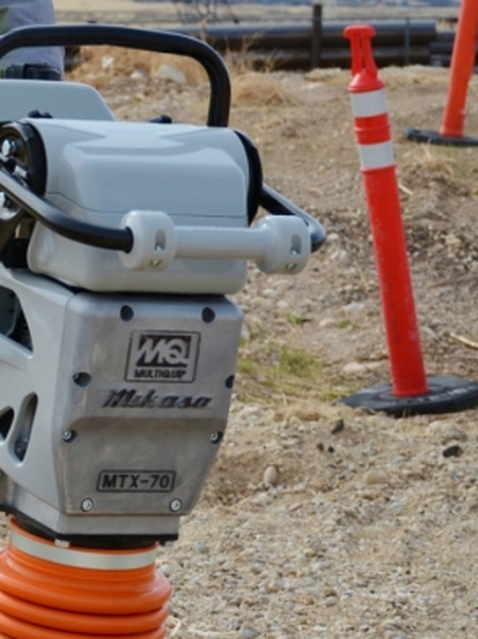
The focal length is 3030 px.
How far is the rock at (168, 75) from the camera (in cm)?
2128.1
